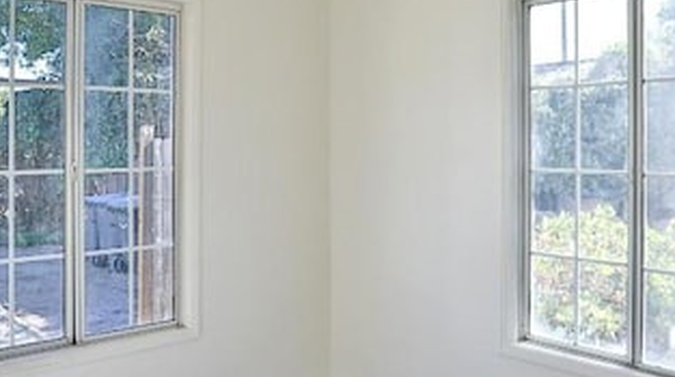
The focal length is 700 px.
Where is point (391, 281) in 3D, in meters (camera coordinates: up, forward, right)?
(-0.46, 3.56, 0.27)

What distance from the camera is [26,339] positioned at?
2862 millimetres

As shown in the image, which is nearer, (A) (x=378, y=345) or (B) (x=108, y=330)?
(B) (x=108, y=330)

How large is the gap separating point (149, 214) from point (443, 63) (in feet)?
5.03

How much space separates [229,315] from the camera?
3.46 m

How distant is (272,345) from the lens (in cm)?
366

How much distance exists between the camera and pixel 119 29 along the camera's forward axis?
3.06m

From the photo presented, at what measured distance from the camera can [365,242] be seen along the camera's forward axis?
12.1 ft

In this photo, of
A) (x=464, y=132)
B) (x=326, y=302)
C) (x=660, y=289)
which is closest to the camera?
(x=660, y=289)

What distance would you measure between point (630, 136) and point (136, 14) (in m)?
2.15

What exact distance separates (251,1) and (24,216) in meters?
1.50

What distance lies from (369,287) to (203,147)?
1136mm

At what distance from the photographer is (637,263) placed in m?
2.70

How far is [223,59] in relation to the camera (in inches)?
132

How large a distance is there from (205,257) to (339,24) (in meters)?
1.44

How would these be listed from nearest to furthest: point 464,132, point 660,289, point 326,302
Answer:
point 660,289 < point 464,132 < point 326,302

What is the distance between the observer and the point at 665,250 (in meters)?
2.62

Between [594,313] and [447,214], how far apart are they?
77 centimetres

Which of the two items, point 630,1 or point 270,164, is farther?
point 270,164

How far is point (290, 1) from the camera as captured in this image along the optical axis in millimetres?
3632

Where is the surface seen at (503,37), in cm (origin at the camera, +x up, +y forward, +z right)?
(65, 299, 71)

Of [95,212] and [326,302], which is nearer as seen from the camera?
[95,212]

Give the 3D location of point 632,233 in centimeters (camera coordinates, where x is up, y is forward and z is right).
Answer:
(-17, 270, 112)
